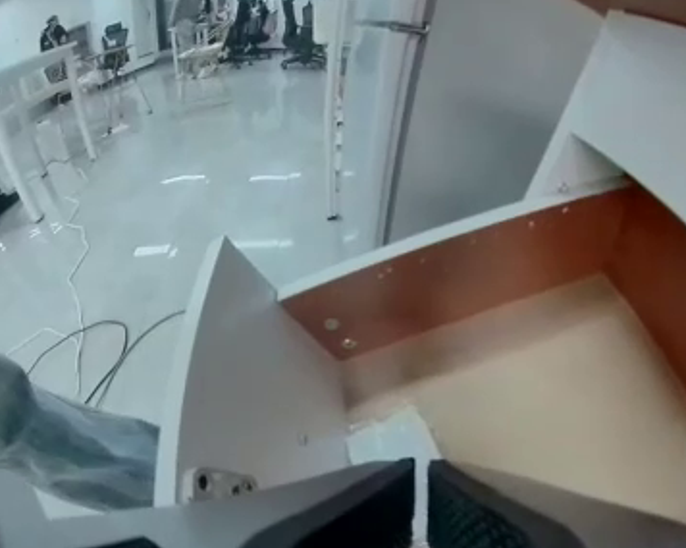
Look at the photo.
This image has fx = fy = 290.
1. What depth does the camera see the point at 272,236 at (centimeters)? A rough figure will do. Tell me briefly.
Somewhere near 126 centimeters.
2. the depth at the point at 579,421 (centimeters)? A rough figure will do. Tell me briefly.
Maybe 15 centimeters.
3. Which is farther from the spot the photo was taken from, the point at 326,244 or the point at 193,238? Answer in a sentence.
The point at 193,238 is the more distant one.
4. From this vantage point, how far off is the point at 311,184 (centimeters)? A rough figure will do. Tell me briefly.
Looks like 143 centimeters.
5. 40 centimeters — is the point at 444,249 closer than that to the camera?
yes
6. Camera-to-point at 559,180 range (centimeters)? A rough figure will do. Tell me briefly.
Estimated at 16 centimeters.
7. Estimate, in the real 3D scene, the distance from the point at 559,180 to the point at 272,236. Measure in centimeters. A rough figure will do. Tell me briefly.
About 119 centimeters.
